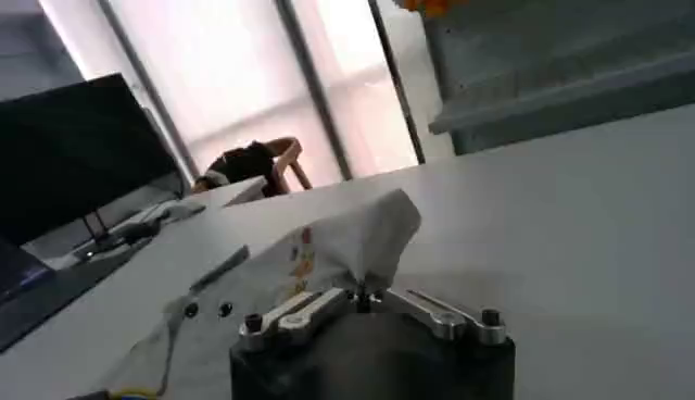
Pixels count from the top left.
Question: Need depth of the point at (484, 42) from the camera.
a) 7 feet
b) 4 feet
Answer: b

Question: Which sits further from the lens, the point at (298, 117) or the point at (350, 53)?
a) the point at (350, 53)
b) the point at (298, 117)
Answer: b

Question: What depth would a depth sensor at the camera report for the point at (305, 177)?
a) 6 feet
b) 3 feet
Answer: a

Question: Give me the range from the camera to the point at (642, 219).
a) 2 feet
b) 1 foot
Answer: b

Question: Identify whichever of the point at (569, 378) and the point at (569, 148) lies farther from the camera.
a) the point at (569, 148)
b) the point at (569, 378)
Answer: a

